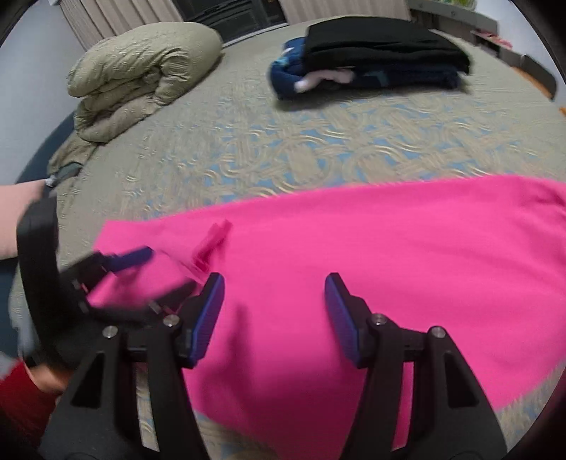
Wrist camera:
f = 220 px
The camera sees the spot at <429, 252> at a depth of 11.9 centimeters.
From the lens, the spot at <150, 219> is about 27.6 centimeters away.
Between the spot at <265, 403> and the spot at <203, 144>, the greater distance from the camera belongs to the spot at <203, 144>.
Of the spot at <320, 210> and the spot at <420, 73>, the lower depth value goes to the spot at <320, 210>.
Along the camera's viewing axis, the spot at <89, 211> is 40.3 centimeters out.
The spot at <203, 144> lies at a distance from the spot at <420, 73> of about 35.8 centimeters.
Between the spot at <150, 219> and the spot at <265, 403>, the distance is 27.1 centimeters.
